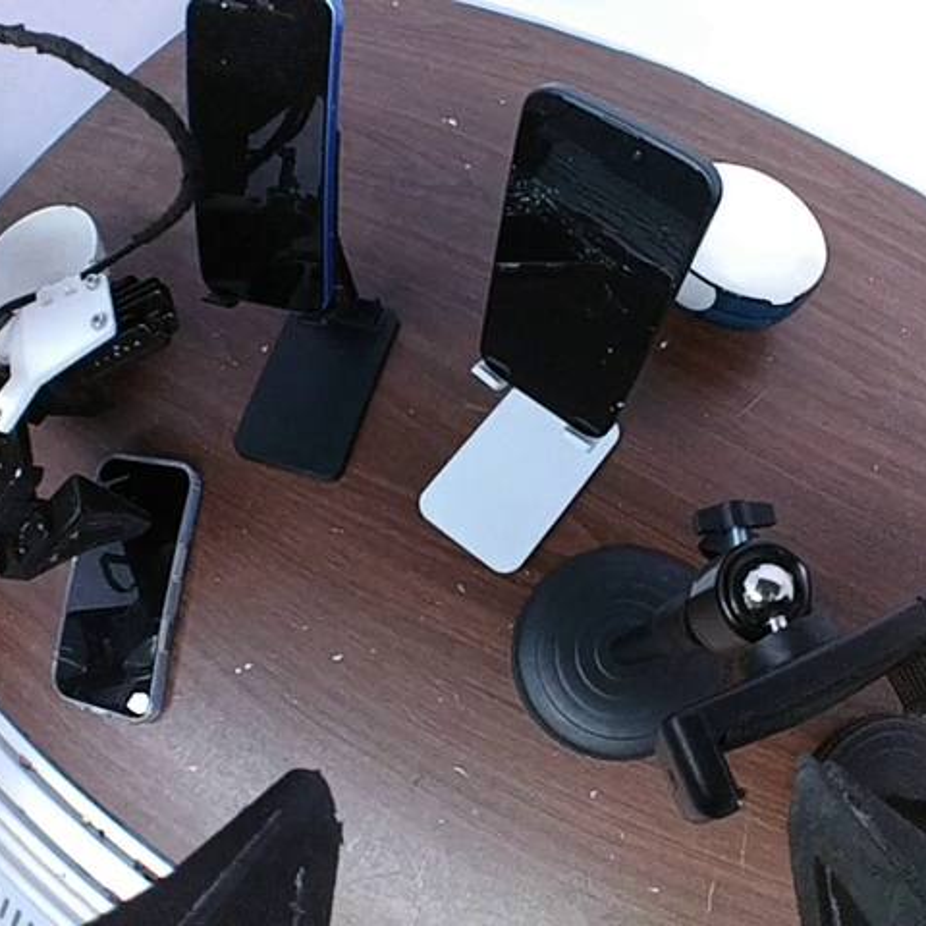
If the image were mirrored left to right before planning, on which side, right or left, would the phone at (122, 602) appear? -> Right
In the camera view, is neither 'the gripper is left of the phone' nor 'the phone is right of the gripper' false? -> No
